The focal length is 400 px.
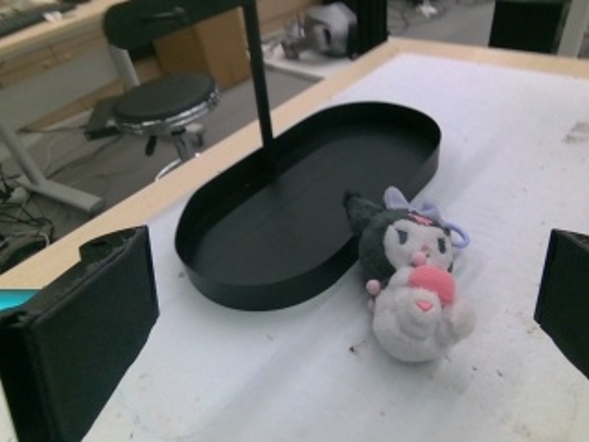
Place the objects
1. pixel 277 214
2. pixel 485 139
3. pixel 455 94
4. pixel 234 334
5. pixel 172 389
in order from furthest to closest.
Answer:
pixel 455 94, pixel 485 139, pixel 277 214, pixel 234 334, pixel 172 389

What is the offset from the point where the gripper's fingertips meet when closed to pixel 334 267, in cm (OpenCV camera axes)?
(1.6, 2.7, 18.1)

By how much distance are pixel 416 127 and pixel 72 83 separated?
164.0 centimetres

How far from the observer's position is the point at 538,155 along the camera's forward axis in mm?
389

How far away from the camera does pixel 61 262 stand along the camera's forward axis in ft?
1.29

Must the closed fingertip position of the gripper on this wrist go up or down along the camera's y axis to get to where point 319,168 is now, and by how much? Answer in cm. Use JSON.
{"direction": "up", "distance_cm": 6.3}

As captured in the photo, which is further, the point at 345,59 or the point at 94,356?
the point at 345,59

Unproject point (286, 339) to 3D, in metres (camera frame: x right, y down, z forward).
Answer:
(-0.005, 0.081, 0.273)

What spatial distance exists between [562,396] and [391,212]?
14.5 centimetres

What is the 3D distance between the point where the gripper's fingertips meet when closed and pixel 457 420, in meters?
0.17

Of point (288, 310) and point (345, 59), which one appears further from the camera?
point (345, 59)

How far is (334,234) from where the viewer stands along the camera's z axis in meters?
0.34

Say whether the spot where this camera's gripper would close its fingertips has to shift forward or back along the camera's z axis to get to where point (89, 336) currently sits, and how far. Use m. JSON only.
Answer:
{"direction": "back", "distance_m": 0.047}

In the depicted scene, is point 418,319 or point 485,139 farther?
point 485,139

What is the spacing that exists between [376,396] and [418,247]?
0.09m

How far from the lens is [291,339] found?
272 millimetres

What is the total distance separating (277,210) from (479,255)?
0.587 ft

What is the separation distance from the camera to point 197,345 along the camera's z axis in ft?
0.92

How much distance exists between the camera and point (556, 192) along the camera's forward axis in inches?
13.56

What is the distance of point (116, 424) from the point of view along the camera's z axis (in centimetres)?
24.4

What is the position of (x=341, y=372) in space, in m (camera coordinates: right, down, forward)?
(0.029, 0.095, 0.249)

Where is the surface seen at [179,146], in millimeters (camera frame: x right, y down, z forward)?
(-364, -237, 1279)

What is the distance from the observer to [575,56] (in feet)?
5.75

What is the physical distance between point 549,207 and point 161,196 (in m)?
0.39

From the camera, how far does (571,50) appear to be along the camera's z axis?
175.1 centimetres

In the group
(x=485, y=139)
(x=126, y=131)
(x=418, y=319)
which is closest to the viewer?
(x=418, y=319)

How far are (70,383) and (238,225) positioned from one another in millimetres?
308
